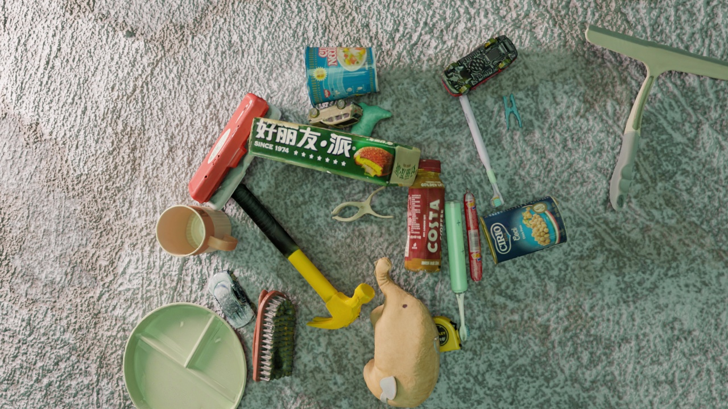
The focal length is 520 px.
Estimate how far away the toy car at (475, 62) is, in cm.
81.4
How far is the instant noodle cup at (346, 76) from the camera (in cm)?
83.5
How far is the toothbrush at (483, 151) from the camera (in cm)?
82.5
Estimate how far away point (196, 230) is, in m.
0.821
